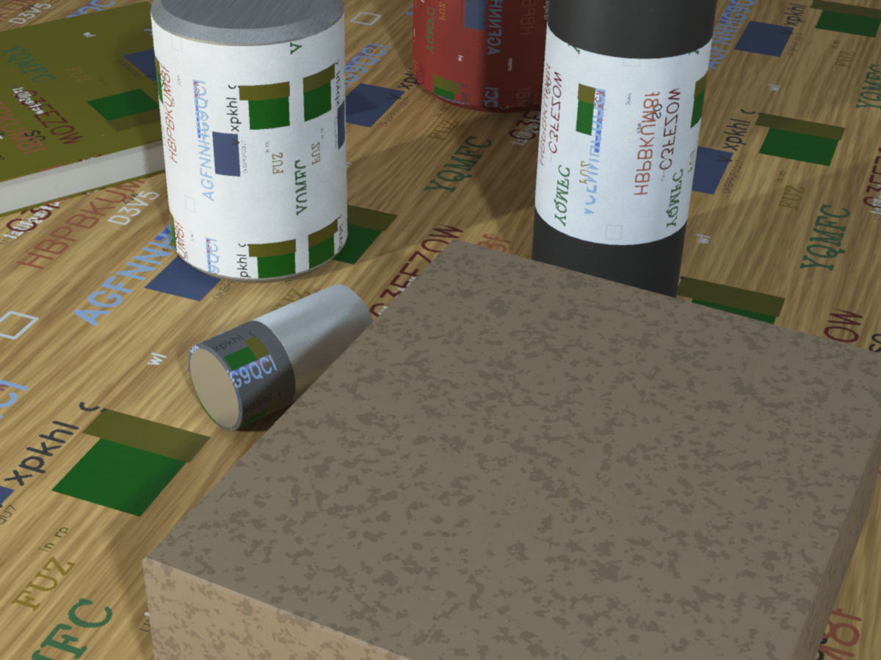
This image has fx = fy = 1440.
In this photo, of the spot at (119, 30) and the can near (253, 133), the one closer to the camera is the can near (253, 133).
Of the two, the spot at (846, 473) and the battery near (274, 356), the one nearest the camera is the spot at (846, 473).
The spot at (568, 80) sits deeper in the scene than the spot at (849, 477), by 4.8 inches.
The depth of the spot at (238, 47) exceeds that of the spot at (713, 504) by 5.6 inches.
